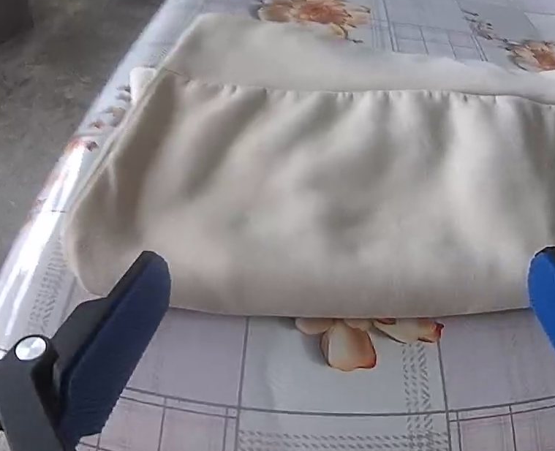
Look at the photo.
Prompt: How long would a straight line from the surface at column 255, row 441 to the surface at column 238, row 263 be, in inches? Tell me briefly.
Response: Close to 3.4 inches.

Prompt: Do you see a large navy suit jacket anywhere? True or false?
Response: false

Prompt: At which pixel can you see a cream garment, and how far away, in inches?
Response: column 392, row 176, 10.0 inches

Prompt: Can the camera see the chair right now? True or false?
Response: false

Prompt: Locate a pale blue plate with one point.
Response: The camera can't see the pale blue plate from here.

